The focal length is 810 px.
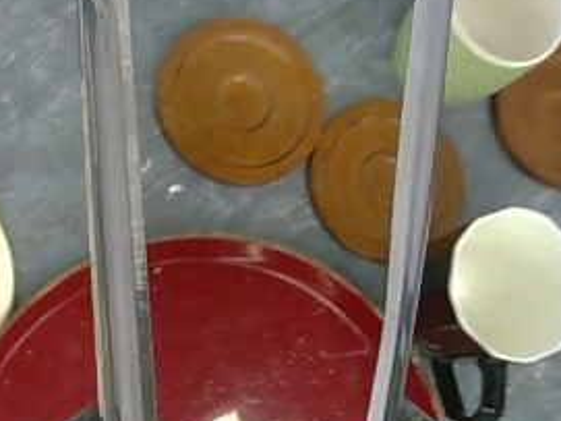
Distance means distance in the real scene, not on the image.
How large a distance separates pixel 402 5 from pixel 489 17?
7.6 cm

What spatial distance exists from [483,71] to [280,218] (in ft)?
0.497

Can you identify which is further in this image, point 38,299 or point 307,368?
point 307,368

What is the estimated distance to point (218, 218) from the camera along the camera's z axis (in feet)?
1.702

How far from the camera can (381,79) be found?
0.575 m

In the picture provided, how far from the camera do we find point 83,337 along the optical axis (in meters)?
0.473

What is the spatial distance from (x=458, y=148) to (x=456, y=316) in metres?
0.187

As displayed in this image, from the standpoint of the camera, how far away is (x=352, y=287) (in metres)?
0.503

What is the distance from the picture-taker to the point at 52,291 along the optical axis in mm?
456

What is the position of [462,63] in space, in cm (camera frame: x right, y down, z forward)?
(10.6, -8.5, 49.3)

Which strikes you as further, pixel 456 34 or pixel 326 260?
pixel 326 260

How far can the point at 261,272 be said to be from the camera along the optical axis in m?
0.510

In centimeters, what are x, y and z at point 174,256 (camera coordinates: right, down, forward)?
(-6.4, 2.8, 49.1)

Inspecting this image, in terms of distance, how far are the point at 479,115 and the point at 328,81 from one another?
0.373 ft

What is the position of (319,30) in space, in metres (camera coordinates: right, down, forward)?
(0.026, -0.120, 0.571)

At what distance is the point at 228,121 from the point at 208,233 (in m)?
0.073

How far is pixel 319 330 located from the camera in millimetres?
515

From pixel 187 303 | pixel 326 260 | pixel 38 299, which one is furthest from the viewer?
pixel 326 260

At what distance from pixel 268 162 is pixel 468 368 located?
0.180 meters

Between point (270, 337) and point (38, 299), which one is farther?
point (270, 337)

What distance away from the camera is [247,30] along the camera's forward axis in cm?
54.2

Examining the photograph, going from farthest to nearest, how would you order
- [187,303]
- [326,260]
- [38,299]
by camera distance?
[326,260] → [187,303] → [38,299]

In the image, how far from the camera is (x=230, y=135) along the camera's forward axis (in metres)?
0.526
